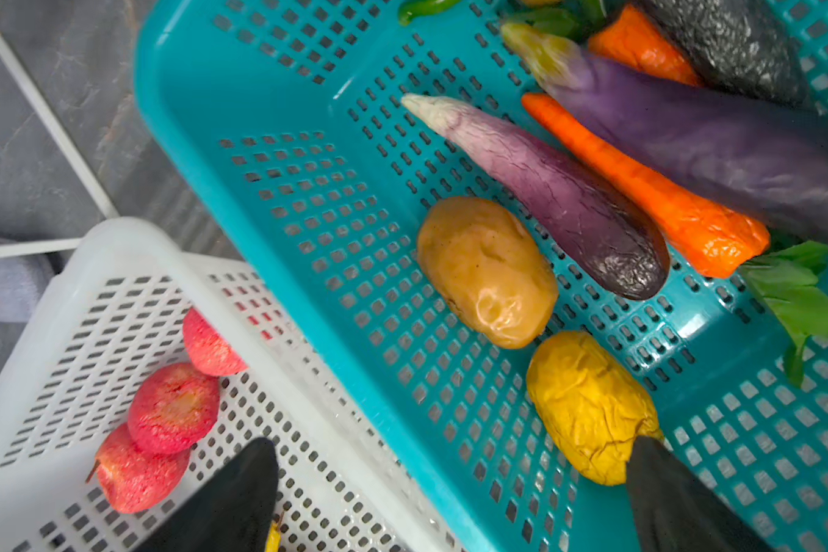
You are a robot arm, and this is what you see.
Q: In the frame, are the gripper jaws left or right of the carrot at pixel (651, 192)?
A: Left
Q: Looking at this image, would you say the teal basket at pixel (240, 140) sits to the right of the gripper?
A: No
